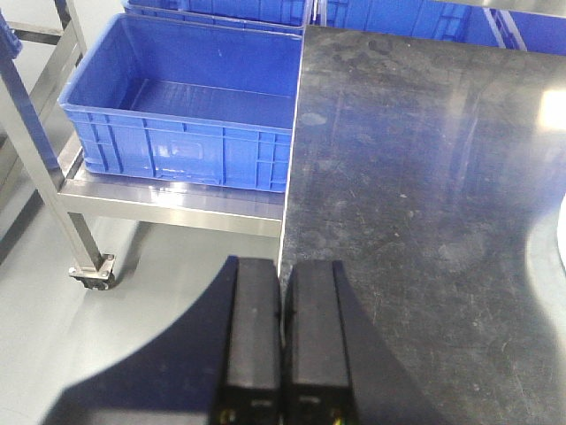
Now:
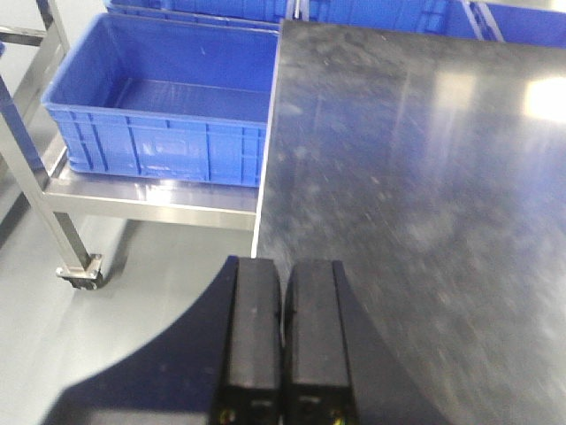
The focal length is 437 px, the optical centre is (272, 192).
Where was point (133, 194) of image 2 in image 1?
[147, 196]
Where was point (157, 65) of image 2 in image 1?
[173, 67]
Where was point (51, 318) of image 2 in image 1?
[63, 317]
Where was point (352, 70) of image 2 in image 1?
[377, 79]
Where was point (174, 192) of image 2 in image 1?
[188, 195]
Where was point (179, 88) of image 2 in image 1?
[194, 90]
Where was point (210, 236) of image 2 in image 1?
[222, 238]
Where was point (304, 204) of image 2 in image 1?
[330, 218]
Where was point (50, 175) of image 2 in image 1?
[66, 176]
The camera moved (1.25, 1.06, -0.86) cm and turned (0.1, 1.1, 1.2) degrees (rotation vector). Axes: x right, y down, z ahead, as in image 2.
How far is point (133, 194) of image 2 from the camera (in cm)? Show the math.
In image 1: (147, 196)
Lens distortion: small
Corrected for the turn = (147, 196) rotated by (-0.1, -1.1, -1.2) degrees = (138, 200)
Shift in y = 200 - 194 = 6 px, too small to triangulate
Estimated depth ~ 84.1 cm
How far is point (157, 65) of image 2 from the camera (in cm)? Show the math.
In image 1: (173, 67)
Lens distortion: small
Corrected for the turn = (173, 67) rotated by (-0.1, -1.1, -1.2) degrees = (162, 69)
Shift in x = 162 - 157 = 5 px, too small to triangulate
Estimated depth ~ 103.9 cm
